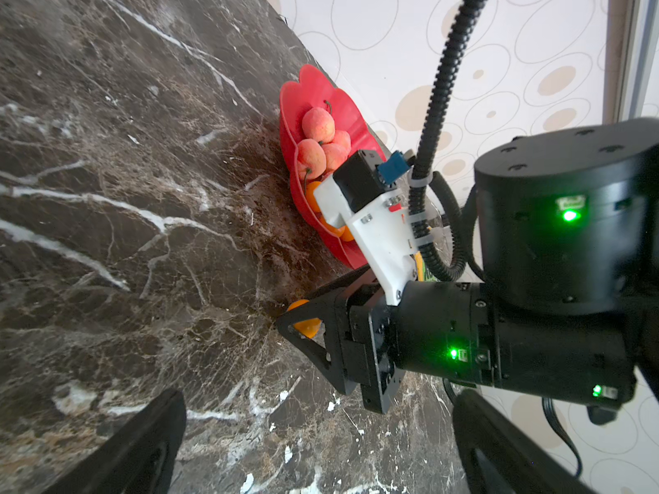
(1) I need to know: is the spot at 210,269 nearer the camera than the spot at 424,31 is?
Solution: yep
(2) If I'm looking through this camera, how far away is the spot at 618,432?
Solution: ~23.7 in
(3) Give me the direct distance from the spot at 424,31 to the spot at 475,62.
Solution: ~4.8 in
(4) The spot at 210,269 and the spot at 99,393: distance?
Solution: ~3.6 in
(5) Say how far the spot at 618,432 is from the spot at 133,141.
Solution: ~37.4 in
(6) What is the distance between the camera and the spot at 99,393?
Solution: ~5.4 in
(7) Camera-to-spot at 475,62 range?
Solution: ~20.5 in
